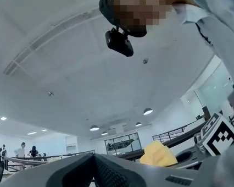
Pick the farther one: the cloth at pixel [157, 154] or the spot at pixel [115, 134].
the spot at pixel [115, 134]
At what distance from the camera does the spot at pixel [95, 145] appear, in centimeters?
around 554.1 centimeters
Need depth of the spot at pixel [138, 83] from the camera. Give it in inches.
around 161.2 inches
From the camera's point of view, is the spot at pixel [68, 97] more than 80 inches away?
yes
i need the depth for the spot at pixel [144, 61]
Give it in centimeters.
around 238.4 centimeters
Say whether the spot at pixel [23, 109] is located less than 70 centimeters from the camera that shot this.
no
